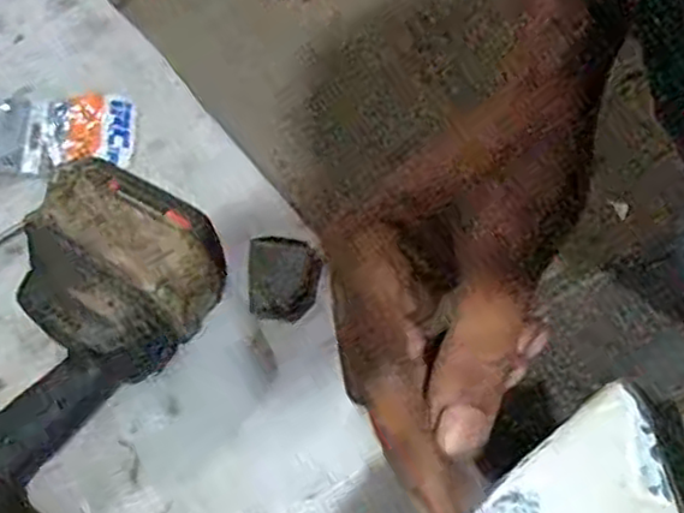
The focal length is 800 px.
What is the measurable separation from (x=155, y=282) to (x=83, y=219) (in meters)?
0.065

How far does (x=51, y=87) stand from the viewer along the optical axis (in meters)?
0.640

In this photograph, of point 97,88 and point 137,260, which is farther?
point 97,88

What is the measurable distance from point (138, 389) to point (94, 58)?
314 mm

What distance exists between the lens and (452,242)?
26.4 centimetres

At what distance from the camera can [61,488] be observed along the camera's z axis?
1.548 feet

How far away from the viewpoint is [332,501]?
1.483 ft

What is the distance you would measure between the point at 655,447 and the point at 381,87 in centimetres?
43.8

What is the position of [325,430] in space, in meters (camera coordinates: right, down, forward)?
(-0.010, 0.104, 0.472)

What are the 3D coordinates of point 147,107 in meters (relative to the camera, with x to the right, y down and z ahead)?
(-0.155, -0.118, 0.628)

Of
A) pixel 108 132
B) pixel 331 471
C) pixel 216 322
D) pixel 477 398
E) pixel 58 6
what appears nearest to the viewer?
pixel 477 398

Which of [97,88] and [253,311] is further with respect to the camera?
[97,88]

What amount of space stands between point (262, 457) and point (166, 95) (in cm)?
31.3

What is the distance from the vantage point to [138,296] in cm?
45.8

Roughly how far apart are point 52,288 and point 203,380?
4.33 inches

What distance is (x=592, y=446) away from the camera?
24.6 cm

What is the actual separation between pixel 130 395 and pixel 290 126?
24.8 centimetres

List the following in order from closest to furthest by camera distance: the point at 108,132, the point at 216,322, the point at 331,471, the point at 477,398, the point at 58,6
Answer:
the point at 477,398
the point at 331,471
the point at 216,322
the point at 108,132
the point at 58,6

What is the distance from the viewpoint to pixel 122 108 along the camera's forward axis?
0.626 m

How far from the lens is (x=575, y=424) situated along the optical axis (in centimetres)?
25.0

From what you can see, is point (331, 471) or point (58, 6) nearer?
point (331, 471)

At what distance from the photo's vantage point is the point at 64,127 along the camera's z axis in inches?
24.27

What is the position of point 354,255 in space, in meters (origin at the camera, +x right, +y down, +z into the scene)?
(0.004, 0.000, 0.268)
